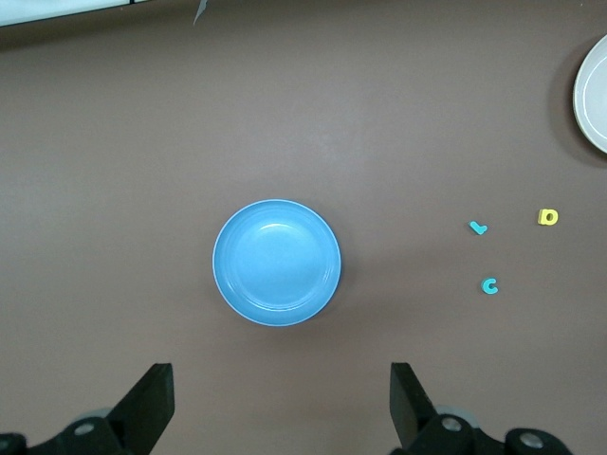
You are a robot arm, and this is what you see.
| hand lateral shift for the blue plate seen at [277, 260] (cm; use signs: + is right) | -3.6 |
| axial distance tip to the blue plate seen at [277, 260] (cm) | 41.7 |
